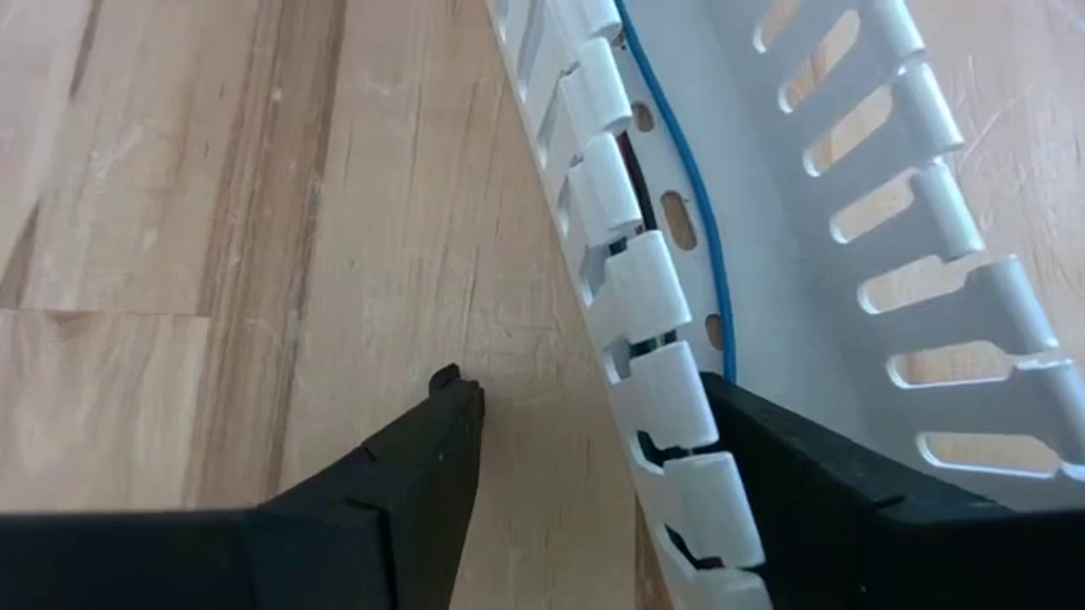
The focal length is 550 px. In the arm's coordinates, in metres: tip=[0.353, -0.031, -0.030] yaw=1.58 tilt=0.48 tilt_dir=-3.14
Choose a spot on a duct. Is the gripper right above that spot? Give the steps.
Duct: at (653, 366)
Spot straight below the gripper: (595, 405)
Offset right in the picture ≈ 0.006 m
Offset up in the picture ≈ 0.007 m
Picture right, in the arm's axes = (cos(yaw), sin(yaw)) = (cos(1.58), sin(1.58)) = (-0.009, 1.000)
Picture up, in the arm's axes = (-sin(yaw), cos(yaw)) = (-1.000, -0.009)
Move = offset right · picture right + offset up · picture up = 0.006 · (-0.009, 1.000) + 0.007 · (-1.000, -0.009) = (-0.007, 0.006) m
New position = tip + move = (0.353, -0.031) + (-0.007, 0.006) = (0.346, -0.025) m
Length of the move = √((-0.007)² + 0.006²) = 0.009 m
Lined up (within 0.02 m)? 0.009 < 0.02, so yes
